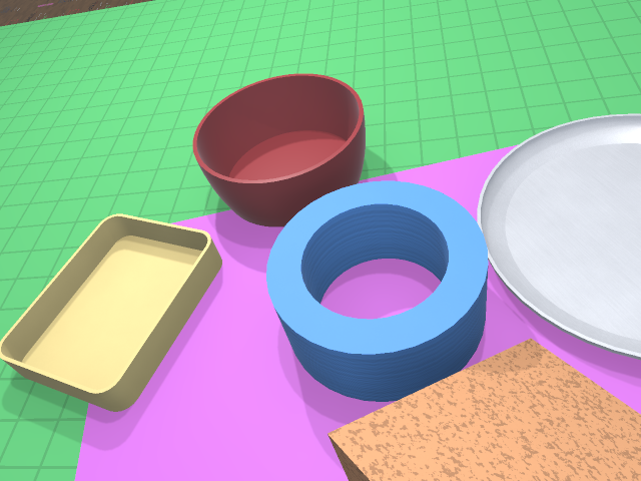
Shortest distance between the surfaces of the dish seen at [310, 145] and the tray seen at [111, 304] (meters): 0.027 m
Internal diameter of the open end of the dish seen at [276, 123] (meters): 0.113 m
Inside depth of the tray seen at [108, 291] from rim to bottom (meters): 0.020 m
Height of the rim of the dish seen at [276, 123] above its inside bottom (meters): 0.045 m
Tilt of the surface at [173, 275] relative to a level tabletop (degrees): 0°
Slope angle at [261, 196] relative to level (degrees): 86°
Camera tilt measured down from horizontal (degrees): 47°
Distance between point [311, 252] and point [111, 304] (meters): 0.146 m
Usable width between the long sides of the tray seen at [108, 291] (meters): 0.088 m
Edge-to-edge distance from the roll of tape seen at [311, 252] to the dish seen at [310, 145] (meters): 0.024 m
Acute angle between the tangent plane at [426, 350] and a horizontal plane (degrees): 90°
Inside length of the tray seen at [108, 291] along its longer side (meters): 0.114 m
